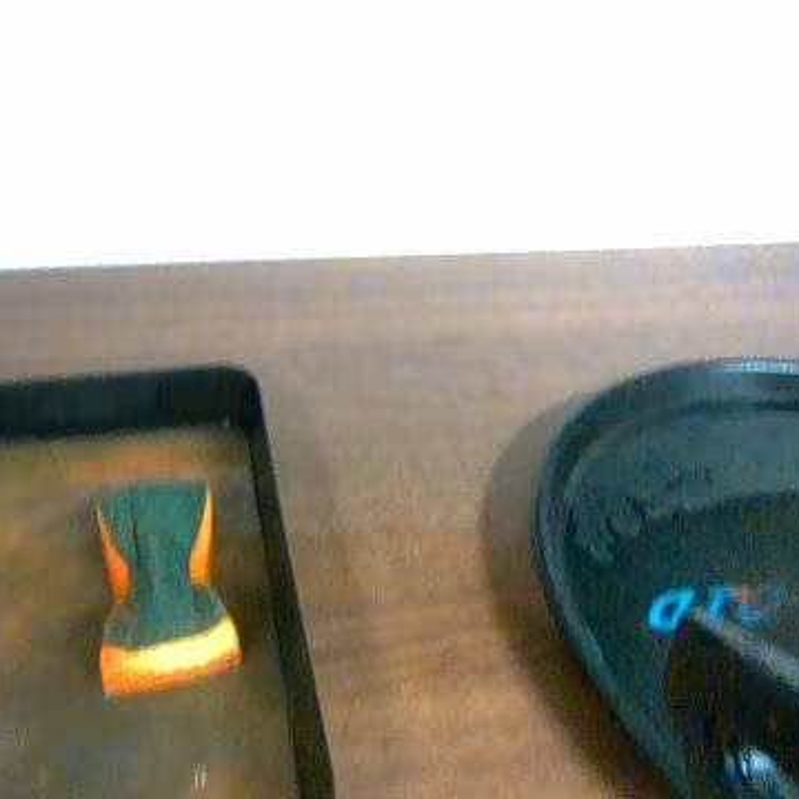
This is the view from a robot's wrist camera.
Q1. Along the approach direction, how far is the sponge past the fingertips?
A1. 14 cm

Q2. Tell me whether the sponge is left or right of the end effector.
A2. Left

